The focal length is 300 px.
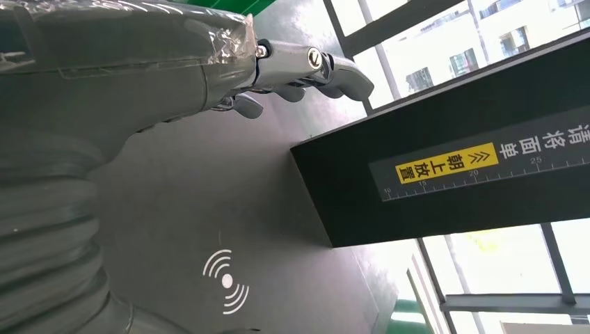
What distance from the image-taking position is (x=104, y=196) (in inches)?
7.70

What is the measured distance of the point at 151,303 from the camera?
0.21 m

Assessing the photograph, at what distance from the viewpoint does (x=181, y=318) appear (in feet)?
0.73
